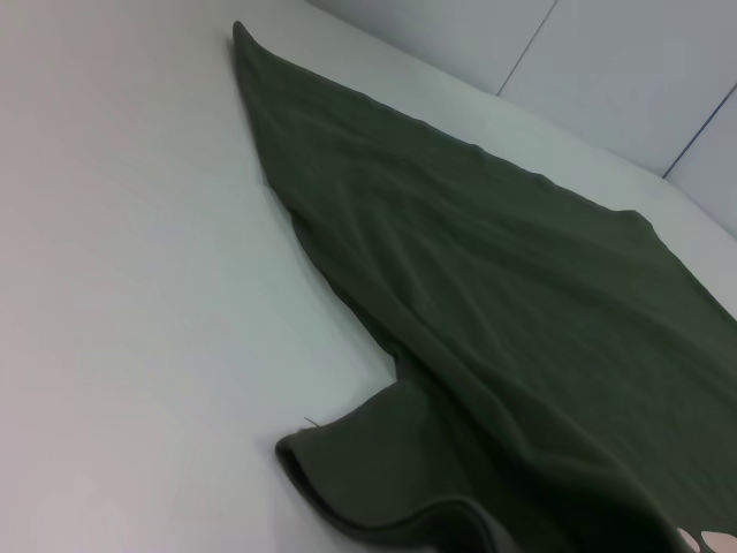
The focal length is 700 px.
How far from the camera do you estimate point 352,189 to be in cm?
45.6

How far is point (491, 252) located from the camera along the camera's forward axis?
490mm

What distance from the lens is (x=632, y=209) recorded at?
2.854ft

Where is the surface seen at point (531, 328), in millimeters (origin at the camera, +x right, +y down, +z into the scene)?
(102, 28, 421)

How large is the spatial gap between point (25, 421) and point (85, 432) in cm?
1.6

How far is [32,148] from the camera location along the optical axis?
0.320 metres

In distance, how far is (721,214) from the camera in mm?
1117

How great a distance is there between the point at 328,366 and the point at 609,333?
261mm

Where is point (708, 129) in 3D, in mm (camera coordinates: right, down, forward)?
(572, -251, 1167)

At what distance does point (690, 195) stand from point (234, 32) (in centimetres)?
86.8

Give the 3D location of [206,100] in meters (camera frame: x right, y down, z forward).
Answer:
(-0.103, -0.120, 0.468)

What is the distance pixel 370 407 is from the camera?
0.920ft

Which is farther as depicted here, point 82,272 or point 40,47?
point 40,47

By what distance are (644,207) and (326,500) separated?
800 mm

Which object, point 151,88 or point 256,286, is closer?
point 256,286

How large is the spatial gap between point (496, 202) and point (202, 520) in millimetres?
445

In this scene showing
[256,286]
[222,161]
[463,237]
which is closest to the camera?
[256,286]

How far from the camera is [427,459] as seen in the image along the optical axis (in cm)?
27.3

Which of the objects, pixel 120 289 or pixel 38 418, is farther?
pixel 120 289

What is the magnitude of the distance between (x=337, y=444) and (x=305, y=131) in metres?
0.302

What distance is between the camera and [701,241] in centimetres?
92.9

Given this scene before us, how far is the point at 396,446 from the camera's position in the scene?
10.63 inches

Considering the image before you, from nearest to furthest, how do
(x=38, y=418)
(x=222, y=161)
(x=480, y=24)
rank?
1. (x=38, y=418)
2. (x=222, y=161)
3. (x=480, y=24)
